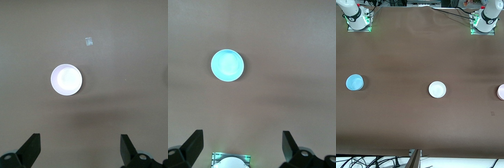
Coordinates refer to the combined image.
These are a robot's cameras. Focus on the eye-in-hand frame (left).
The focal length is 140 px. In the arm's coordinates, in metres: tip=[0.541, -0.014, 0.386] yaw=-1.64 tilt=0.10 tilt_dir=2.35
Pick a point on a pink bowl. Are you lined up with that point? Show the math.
Pink bowl: at (66, 79)
Spot straight below the gripper: (93, 85)
Offset right in the picture ≈ -0.109 m
Offset up in the picture ≈ 0.026 m
Picture right, in the arm's axes = (cos(yaw), sin(yaw)) = (cos(-1.64), sin(-1.64)) = (-0.069, -0.998)
Picture up, in the arm's axes = (-sin(yaw), cos(yaw)) = (0.998, -0.069)
Move = offset right × picture right + offset up × picture up = -0.109 × (-0.069, -0.998) + 0.026 × (0.998, -0.069) = (0.033, 0.107) m
Target = tip + move = (0.541, -0.014) + (0.033, 0.107) = (0.574, 0.093) m
Distance to move = √(0.033² + 0.107²) = 0.112 m
Lined up (within 0.02 m)? 0.112 ≥ 0.02, so no
